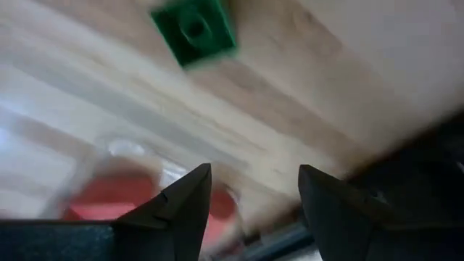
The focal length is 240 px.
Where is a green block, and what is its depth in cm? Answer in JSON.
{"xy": [193, 27], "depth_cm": 10.7}
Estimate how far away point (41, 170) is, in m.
0.219
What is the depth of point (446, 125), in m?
0.172
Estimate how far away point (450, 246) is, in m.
0.038
